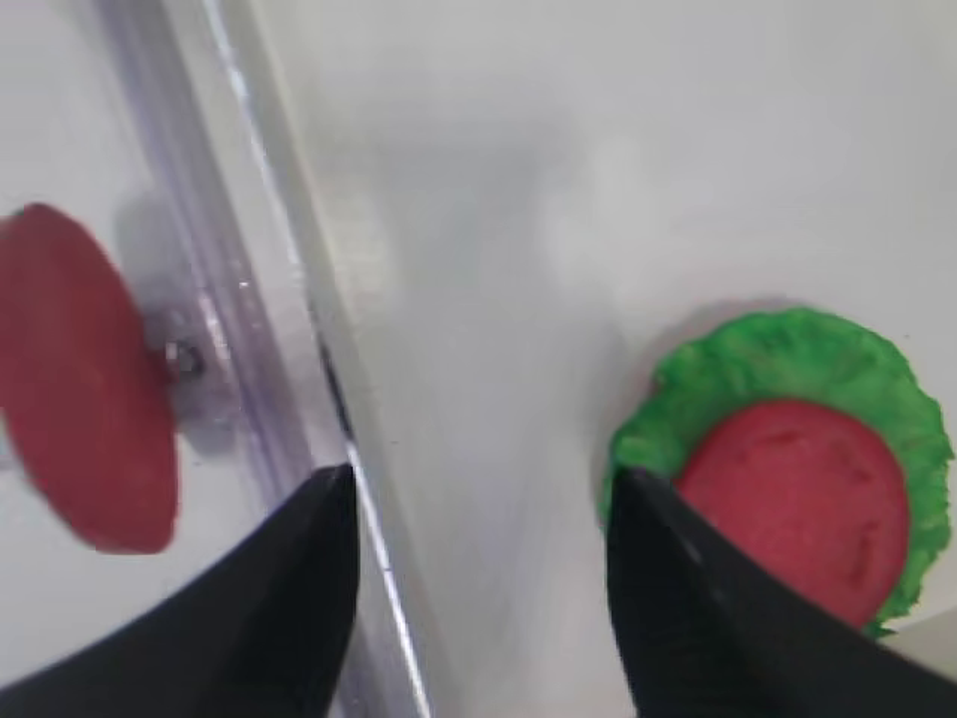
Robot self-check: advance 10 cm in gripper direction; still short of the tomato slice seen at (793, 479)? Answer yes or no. No.
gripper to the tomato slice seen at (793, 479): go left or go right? right
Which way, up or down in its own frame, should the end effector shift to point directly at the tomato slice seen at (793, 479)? Down.
